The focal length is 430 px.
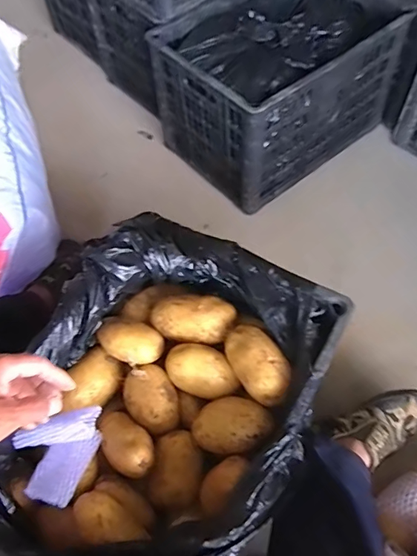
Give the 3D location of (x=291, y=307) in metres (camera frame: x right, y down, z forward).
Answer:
(0.114, 0.042, 0.594)

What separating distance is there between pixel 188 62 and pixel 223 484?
0.784 m

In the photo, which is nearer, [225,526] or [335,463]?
[225,526]

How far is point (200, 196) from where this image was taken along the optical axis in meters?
1.161

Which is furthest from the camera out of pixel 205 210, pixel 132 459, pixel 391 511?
pixel 205 210

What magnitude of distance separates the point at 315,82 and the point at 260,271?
45.8cm

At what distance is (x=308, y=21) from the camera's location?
932 mm

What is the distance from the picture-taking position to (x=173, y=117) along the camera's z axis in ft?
3.458

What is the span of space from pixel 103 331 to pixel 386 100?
2.950ft

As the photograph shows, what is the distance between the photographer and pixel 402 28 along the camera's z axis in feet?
3.066

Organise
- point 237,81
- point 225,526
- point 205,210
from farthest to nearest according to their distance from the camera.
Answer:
point 205,210, point 237,81, point 225,526

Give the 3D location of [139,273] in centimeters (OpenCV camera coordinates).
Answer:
(-9.6, -0.4, 61.3)

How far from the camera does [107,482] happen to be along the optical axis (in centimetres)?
54.3

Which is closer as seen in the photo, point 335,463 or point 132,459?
point 132,459

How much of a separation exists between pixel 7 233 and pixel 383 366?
0.721m

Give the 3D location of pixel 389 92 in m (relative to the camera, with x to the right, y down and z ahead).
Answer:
(0.432, -0.436, 1.071)

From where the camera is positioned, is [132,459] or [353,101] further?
[353,101]

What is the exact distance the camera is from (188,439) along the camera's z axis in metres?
0.578

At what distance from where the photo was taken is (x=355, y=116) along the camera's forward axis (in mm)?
1058

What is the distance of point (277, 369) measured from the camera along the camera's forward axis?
548 mm

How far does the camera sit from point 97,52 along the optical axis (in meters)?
1.278

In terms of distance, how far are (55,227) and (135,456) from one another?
0.548 meters

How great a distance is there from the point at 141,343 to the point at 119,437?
13.2 cm
